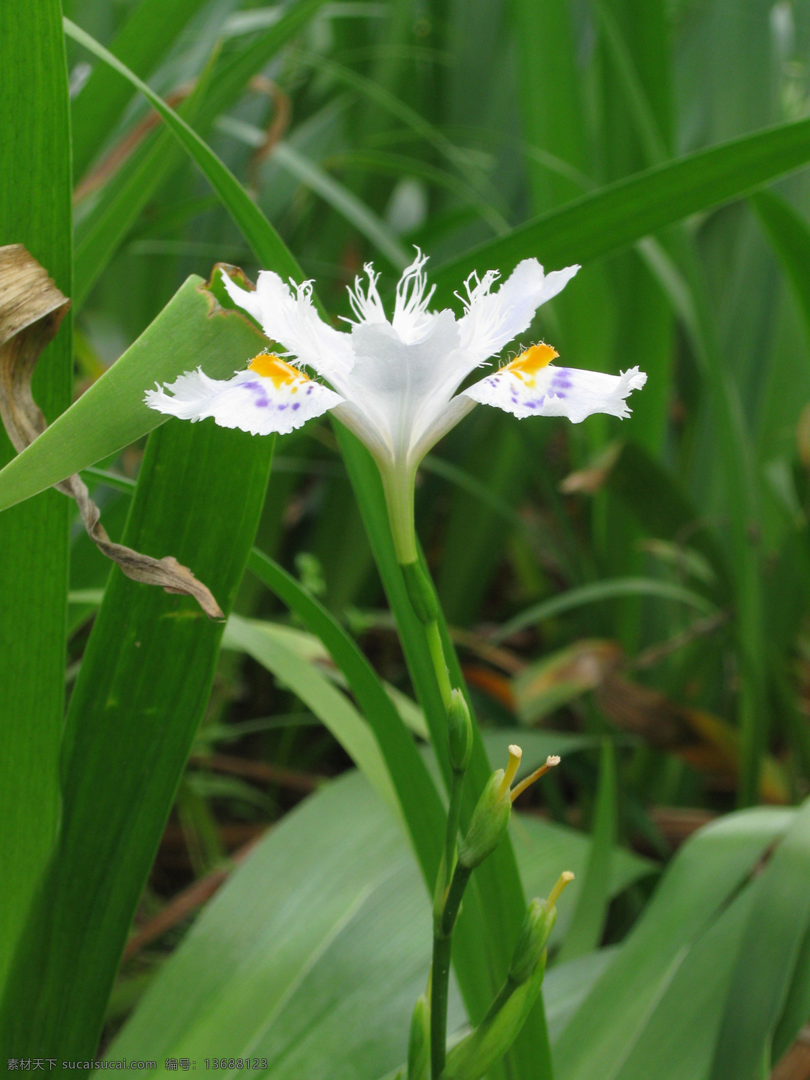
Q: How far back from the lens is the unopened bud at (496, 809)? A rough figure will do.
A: 129 millimetres.
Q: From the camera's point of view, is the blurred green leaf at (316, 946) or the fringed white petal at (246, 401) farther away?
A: The blurred green leaf.
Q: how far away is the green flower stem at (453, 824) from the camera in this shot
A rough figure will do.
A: 128 millimetres.
